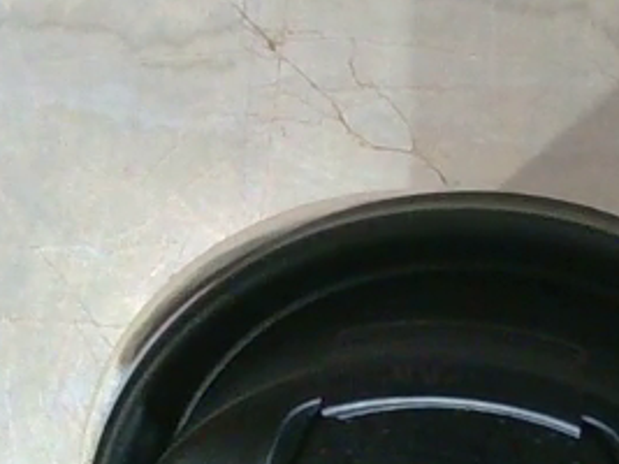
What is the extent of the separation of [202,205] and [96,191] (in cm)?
2.9

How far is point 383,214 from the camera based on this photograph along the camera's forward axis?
0.095m

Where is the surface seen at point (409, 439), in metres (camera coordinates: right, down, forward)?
(0.009, 0.018, 0.077)

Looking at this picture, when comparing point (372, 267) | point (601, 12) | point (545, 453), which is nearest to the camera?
point (545, 453)

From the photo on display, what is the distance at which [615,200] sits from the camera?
193 mm

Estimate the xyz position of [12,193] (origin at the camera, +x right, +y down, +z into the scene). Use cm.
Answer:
(-7.5, -0.9, 24.7)

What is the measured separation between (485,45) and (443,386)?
13.7cm

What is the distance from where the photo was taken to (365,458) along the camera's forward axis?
0.255 feet

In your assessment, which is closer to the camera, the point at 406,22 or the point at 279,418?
the point at 279,418

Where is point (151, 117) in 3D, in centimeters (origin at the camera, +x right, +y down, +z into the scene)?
(-3.7, -2.7, 23.0)

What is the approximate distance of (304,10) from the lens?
8.39 inches

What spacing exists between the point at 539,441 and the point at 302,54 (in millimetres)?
153

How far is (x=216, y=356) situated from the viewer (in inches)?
3.83

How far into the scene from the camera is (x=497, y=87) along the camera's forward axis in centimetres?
19.9

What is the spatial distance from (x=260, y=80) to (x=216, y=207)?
0.106ft

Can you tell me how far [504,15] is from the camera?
0.197m

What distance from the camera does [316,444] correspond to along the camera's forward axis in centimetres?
7.9

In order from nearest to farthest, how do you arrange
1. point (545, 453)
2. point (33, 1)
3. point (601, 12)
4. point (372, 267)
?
point (545, 453)
point (372, 267)
point (601, 12)
point (33, 1)

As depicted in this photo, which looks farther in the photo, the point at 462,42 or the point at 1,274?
the point at 1,274

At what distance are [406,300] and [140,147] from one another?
15.3 centimetres

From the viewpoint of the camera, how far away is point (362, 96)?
0.211 meters

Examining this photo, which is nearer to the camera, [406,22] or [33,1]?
[406,22]
